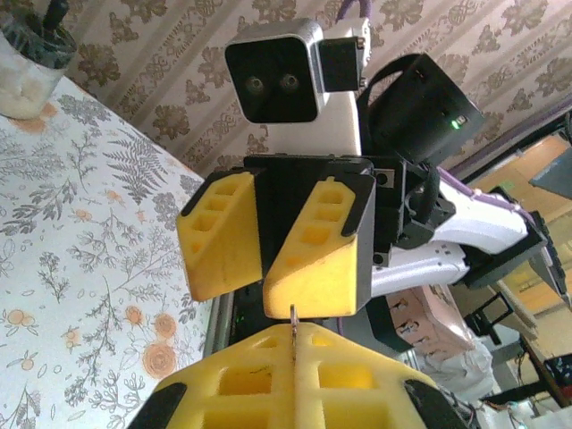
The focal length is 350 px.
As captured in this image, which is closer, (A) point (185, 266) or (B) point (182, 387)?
(B) point (182, 387)

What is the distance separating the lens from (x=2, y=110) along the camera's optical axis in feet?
1.300

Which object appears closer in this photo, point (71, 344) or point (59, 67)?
point (71, 344)

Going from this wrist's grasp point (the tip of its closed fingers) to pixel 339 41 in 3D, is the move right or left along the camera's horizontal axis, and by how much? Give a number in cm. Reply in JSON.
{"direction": "right", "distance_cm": 2.0}

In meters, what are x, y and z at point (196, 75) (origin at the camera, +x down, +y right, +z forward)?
(-0.233, -0.156, 0.580)

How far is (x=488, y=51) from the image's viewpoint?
574mm

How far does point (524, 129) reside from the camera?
64.7 centimetres

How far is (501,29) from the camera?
555mm

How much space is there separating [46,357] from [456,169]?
0.722 m

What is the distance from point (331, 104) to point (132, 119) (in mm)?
551

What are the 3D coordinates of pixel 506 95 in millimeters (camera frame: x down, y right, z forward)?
(-216, 391, 620)

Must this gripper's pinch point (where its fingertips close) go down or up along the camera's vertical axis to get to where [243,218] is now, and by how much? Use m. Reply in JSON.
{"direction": "up", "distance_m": 0.033}

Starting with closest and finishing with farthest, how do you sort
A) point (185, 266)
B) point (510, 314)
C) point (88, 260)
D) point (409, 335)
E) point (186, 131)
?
1. point (185, 266)
2. point (88, 260)
3. point (186, 131)
4. point (409, 335)
5. point (510, 314)

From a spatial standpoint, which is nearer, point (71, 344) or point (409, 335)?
point (71, 344)

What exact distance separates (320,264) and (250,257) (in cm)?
6.1

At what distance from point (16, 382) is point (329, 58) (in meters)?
0.331

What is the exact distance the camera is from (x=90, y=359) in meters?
0.321

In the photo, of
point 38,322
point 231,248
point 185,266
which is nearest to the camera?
point 185,266

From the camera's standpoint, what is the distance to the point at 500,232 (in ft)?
1.290

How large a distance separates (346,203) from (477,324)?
3.200 m

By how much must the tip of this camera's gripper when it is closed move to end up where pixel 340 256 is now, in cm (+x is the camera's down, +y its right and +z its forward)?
(-2.0, 1.7, 3.0)

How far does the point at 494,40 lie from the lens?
22.20 inches

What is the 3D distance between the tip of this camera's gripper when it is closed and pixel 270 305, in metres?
0.026

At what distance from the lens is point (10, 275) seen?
312mm

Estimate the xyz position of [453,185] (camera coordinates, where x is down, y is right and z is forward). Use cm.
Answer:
(-3.0, 16.5, 34.7)

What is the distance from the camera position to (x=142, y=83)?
0.585m

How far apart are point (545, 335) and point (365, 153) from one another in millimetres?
4050
